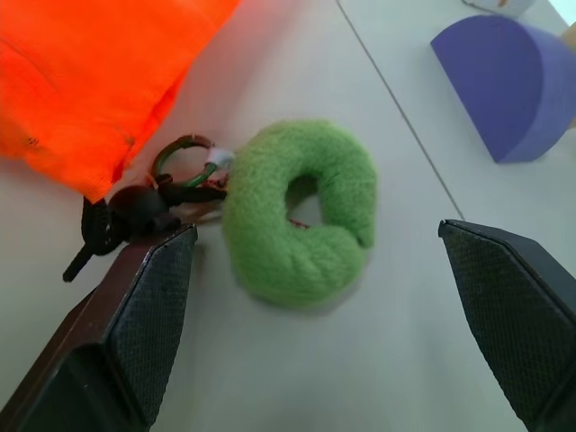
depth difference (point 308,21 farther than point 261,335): 0.092 metres
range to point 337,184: 0.126 metres
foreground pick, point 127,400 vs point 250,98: point 127,400
